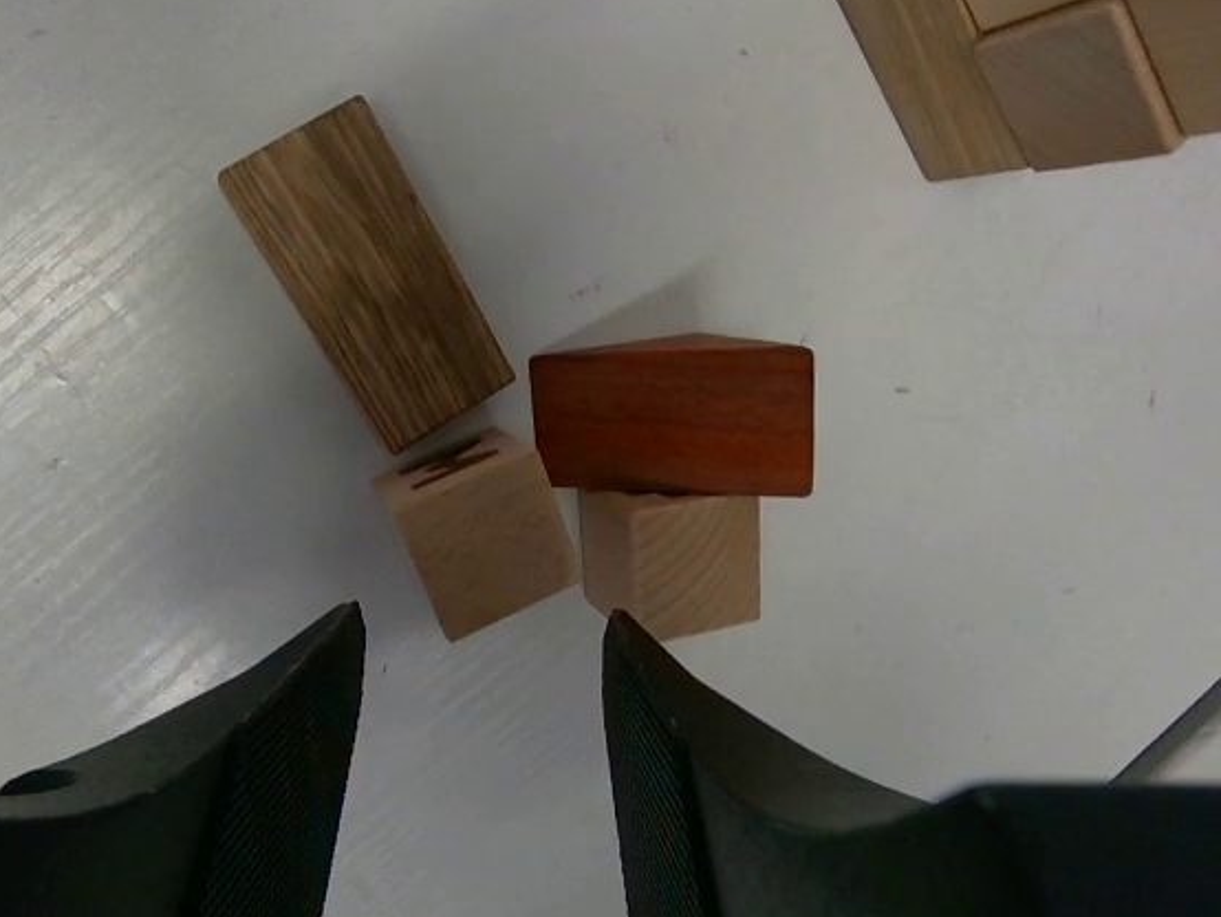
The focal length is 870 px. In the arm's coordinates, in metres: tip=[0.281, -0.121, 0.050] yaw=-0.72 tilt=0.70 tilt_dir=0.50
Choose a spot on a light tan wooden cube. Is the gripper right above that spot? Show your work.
Light tan wooden cube: pixel (472, 532)
Where the gripper would land: (455, 589)
Gap right in the image ≈ 0.004 m
Gap up in the image ≈ 0.011 m
Image right, in the arm's axes = (cos(yaw), sin(yaw)) = (cos(-0.72), sin(-0.72)) = (0.752, -0.659)
Image up, in the arm's axes = (-sin(yaw), cos(yaw)) = (0.659, 0.752)
Move = gap right × image right + gap up × image up = 0.004 × (0.752, -0.659) + 0.011 × (0.659, 0.752) = (0.010, 0.006) m
New position = tip + move = (0.281, -0.121) + (0.010, 0.006) = (0.291, -0.115) m
Distance to move = √(0.010² + 0.006²) = 0.012 m
Lined up (within 0.02 m)? 0.012 < 0.02, so yes
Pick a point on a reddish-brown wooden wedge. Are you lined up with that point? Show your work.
Reddish-brown wooden wedge: pixel (675, 415)
Where the gripper would land: (455, 589)
Gap right in the image ≈ 0.047 m
Gap up in the image ≈ 0.032 m
Image right, in the arm's axes = (cos(yaw), sin(yaw)) = (cos(-0.72), sin(-0.72)) = (0.752, -0.659)
Image up, in the arm's axes = (-sin(yaw), cos(yaw)) = (0.659, 0.752)
Move = gap right × image right + gap up × image up = 0.047 × (0.752, -0.659) + 0.032 × (0.659, 0.752) = (0.056, -0.007) m
New position = tip + move = (0.281, -0.121) + (0.056, -0.007) = (0.337, -0.128) m
Distance to move = √(0.056² + (-0.007)²) = 0.056 m
Lined up (within 0.02 m)? 0.056 ≥ 0.02, so no
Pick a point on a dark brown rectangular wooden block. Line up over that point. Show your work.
Dark brown rectangular wooden block: pixel (366, 272)
Where the gripper would land: (455, 589)
Gap right in the image ≈ -0.014 m
Gap up in the image ≈ 0.058 m
Image right, in the arm's axes = (cos(yaw), sin(yaw)) = (cos(-0.72), sin(-0.72)) = (0.752, -0.659)
Image up, in the arm's axes = (-sin(yaw), cos(yaw)) = (0.659, 0.752)
Move = gap right × image right + gap up × image up = -0.014 × (0.752, -0.659) + 0.058 × (0.659, 0.752) = (0.028, 0.053) m
New position = tip + move = (0.281, -0.121) + (0.028, 0.053) = (0.309, -0.068) m
Distance to move = √(0.028² + 0.053²) = 0.060 m
Lined up to begin with (within 0.02 m)? 0.060 ≥ 0.02, so no
